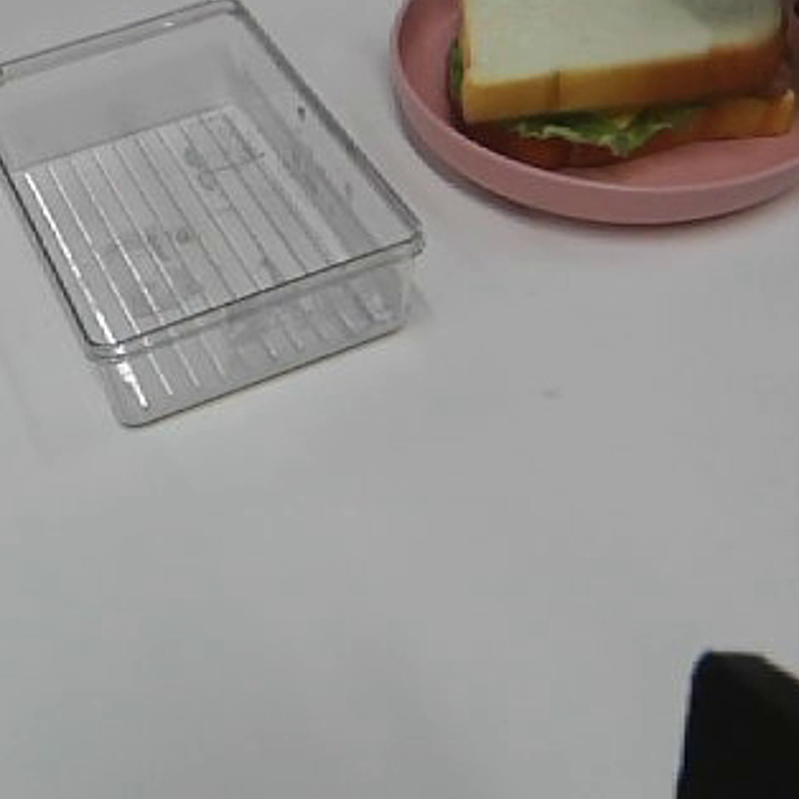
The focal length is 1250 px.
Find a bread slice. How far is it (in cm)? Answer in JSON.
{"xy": [629, 19], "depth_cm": 54.2}
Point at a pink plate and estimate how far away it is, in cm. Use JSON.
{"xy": [713, 176], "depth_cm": 53.9}
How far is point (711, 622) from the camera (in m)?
0.406
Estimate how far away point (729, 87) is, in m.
0.536
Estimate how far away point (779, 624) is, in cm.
40.4
